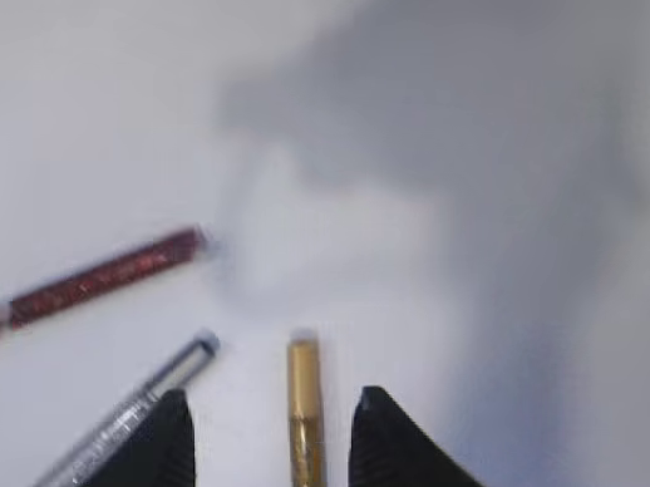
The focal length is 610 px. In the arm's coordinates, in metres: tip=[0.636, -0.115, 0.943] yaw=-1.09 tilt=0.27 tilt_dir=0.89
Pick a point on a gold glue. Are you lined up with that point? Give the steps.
Gold glue: pixel (308, 477)
Going straight down, the gripper lands at: (300, 274)
Gap right in the image ≈ 0.005 m
Gap up in the image ≈ -0.084 m
Image right, in the arm's axes = (cos(yaw), sin(yaw)) = (cos(-1.09), sin(-1.09)) = (0.462, -0.887)
Image up, in the arm's axes = (-sin(yaw), cos(yaw)) = (0.887, 0.462)
Move = gap right · image right + gap up · image up = 0.005 · (0.462, -0.887) + (-0.084) · (0.887, 0.462) = (-0.072, -0.043) m
Goal = tip + move = (0.636, -0.115) + (-0.072, -0.043) = (0.564, -0.158) m
Distance to move = √((-0.072)² + (-0.043)²) = 0.084 m
Lined up (within 0.02 m)? 0.084 ≥ 0.02, so no
